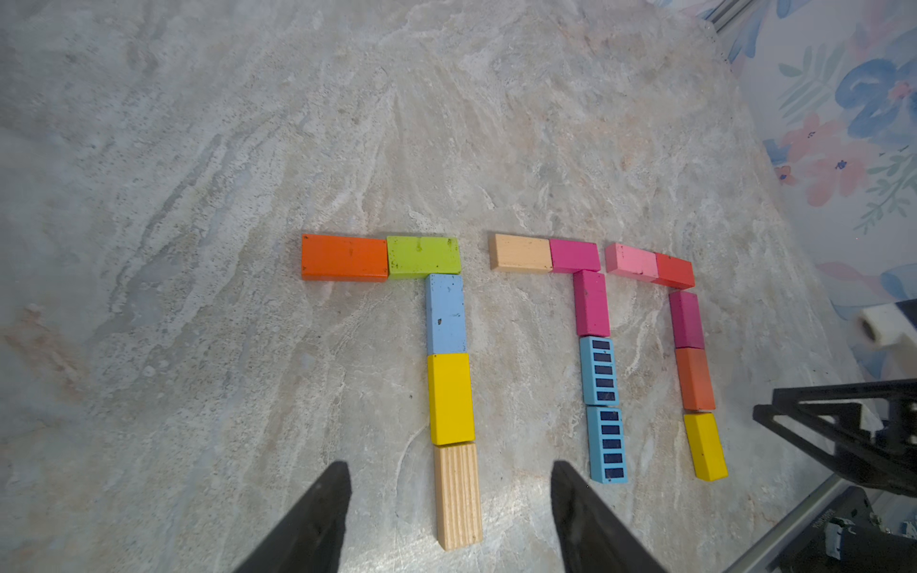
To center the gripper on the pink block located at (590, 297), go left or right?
right
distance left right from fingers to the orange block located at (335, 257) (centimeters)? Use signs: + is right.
-8.5
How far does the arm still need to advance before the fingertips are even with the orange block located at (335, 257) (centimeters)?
15.8
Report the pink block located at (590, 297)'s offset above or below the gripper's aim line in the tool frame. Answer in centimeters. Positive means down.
5.8
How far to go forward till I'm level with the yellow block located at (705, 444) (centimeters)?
16.3
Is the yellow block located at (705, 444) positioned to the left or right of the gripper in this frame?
right
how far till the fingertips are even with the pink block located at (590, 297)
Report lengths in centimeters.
21.5
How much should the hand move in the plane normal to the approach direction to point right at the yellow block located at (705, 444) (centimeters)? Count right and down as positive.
[25.9, 19.0]
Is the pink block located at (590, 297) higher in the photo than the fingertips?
yes
